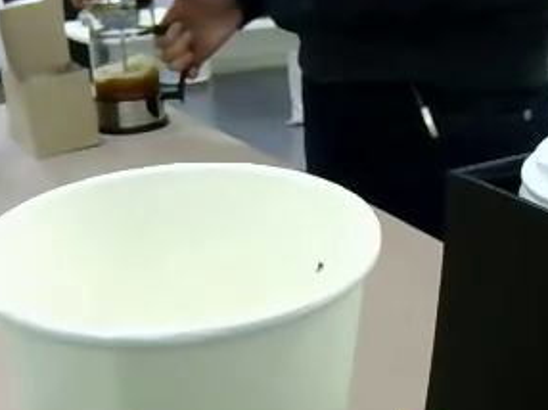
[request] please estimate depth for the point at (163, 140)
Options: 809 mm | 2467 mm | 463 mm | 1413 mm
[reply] 809 mm
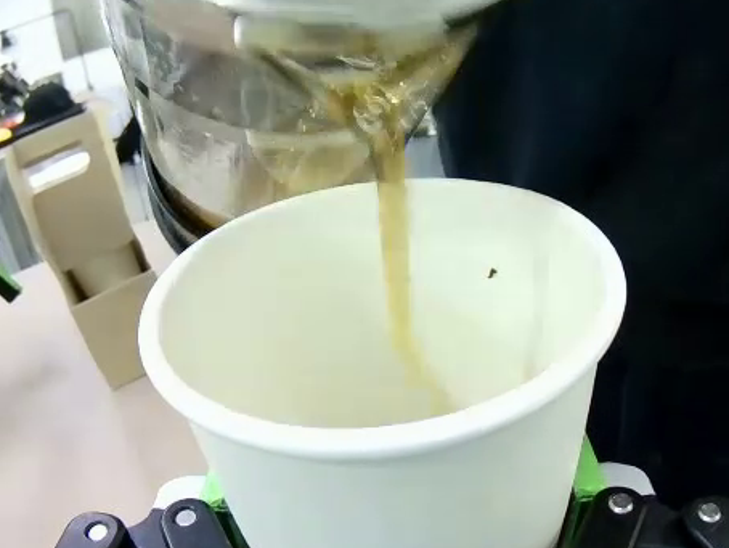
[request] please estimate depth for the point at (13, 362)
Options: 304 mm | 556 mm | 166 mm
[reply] 556 mm
